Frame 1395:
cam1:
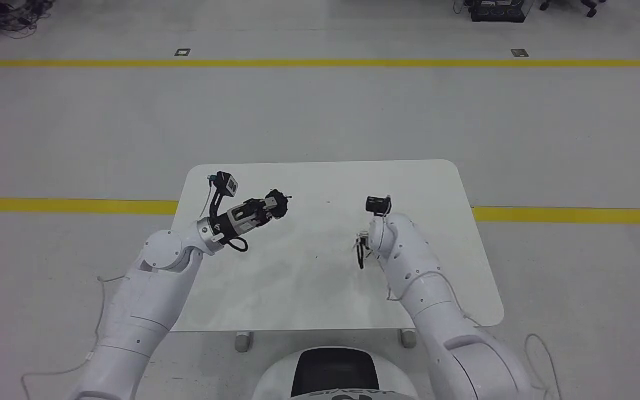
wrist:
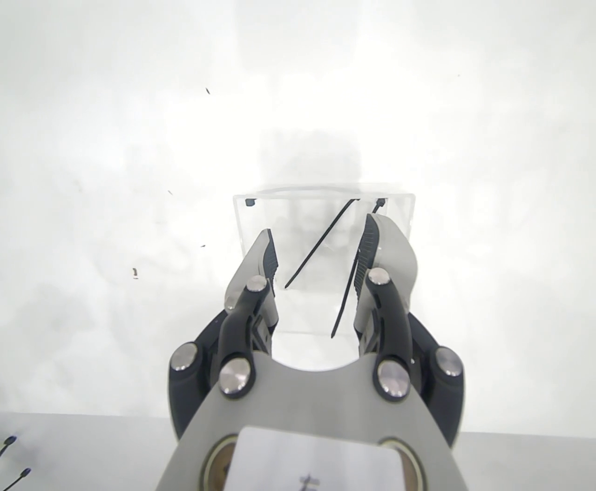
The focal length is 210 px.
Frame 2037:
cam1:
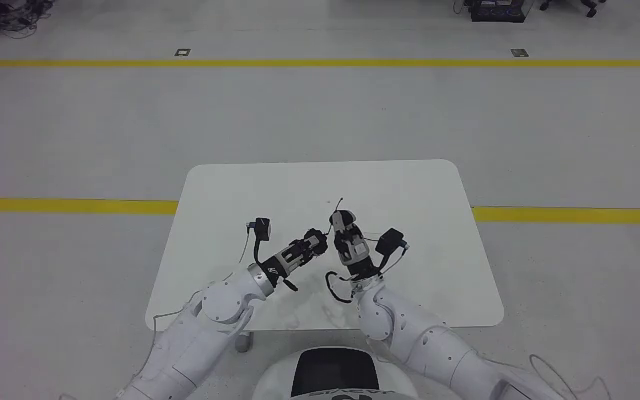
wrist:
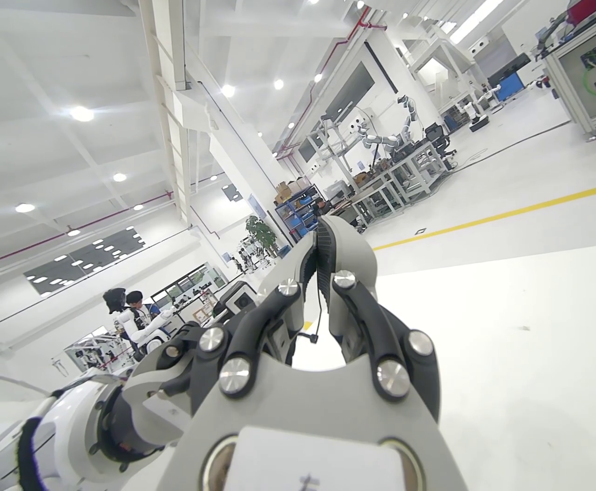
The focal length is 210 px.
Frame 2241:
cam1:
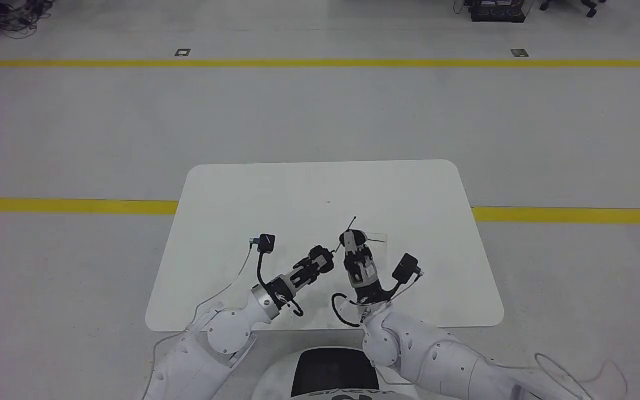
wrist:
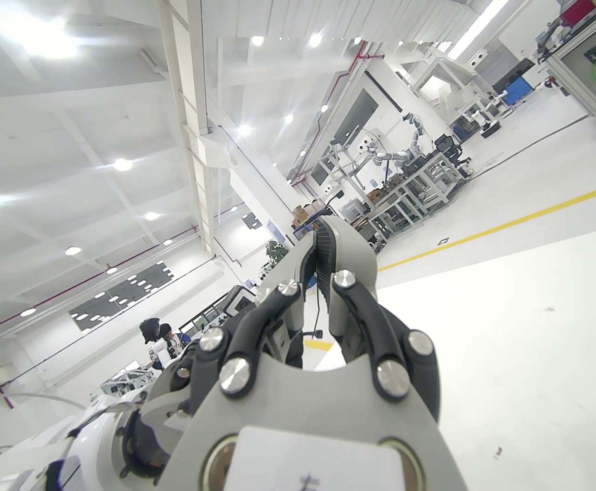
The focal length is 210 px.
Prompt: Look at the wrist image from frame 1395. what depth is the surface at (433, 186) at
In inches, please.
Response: around 5.3 in

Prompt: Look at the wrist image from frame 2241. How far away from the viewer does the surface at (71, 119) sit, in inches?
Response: around 205.8 in

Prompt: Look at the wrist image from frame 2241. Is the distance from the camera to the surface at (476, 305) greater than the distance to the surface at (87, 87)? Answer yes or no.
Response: no

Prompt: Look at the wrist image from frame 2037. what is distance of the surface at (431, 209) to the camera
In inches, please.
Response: around 120.6 in

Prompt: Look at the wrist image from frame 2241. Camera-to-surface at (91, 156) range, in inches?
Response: around 242.6 in

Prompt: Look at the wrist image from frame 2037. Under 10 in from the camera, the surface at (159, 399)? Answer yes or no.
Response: yes

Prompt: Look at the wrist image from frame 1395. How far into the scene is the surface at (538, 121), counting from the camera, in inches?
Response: around 4.6 in

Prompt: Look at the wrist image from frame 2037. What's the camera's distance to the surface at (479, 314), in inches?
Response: around 13.7 in

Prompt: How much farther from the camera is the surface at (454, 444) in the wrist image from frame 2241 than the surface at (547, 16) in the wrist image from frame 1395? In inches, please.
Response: 5.7 in

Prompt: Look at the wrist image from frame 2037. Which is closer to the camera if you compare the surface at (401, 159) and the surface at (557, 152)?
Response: the surface at (557, 152)

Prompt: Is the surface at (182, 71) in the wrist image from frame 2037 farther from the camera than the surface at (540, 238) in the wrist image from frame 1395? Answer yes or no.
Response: yes

